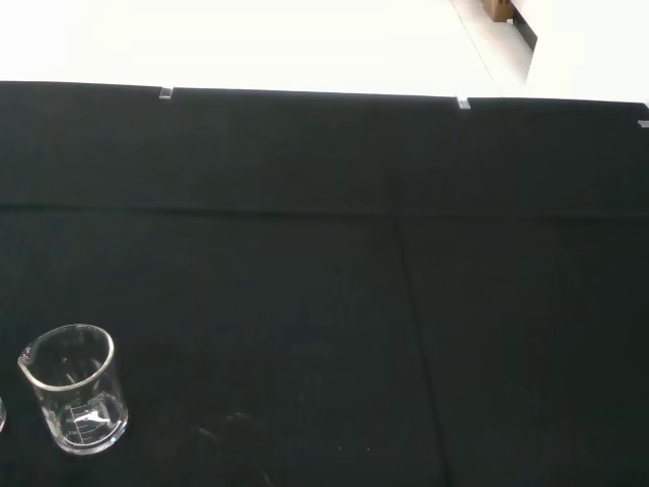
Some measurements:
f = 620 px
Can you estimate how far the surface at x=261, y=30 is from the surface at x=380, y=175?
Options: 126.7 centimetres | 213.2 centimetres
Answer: 213.2 centimetres
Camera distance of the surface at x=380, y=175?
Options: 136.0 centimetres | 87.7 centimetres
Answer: 87.7 centimetres
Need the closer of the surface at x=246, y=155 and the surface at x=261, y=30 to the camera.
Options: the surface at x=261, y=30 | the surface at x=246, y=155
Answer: the surface at x=246, y=155
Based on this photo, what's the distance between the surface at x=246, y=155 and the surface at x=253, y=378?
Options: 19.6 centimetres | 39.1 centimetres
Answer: 39.1 centimetres
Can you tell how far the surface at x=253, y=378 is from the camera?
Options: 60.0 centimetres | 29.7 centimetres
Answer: 60.0 centimetres
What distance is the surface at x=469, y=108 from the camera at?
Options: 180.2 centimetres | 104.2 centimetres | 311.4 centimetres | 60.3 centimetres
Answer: 104.2 centimetres
